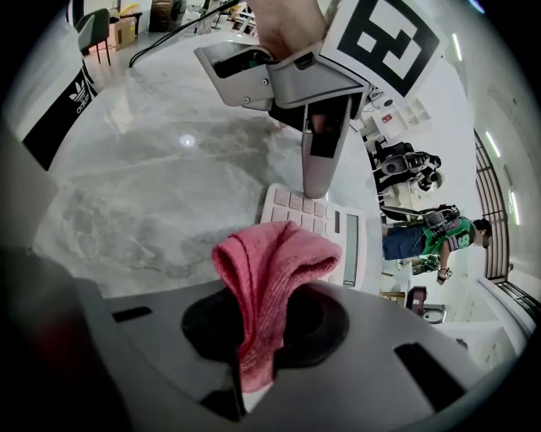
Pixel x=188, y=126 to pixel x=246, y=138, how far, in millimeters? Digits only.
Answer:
69
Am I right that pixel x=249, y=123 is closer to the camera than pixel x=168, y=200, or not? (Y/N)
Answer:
N.
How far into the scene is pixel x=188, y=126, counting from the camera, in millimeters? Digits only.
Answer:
112
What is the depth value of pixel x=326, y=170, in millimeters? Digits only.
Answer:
104
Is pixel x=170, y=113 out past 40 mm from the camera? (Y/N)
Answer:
Y.
